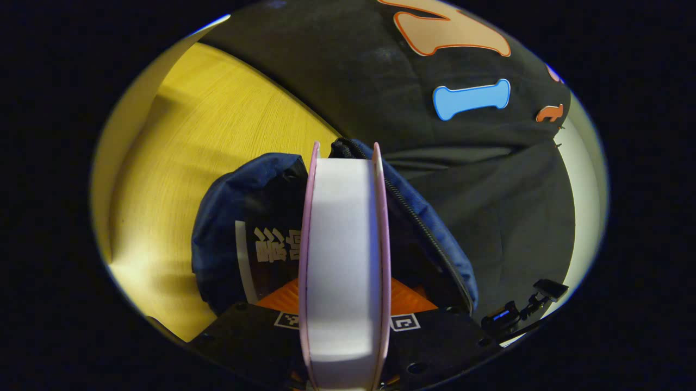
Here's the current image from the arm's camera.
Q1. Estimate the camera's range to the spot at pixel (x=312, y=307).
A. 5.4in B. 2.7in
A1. B

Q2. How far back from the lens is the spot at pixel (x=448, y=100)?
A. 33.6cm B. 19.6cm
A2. A

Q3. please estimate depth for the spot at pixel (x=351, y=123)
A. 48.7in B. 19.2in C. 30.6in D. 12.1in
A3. B

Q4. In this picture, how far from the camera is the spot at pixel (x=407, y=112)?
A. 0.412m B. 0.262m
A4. A

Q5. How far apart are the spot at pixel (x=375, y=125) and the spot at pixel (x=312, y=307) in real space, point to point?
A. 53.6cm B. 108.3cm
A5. A

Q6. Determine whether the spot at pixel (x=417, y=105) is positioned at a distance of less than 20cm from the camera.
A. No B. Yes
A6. A

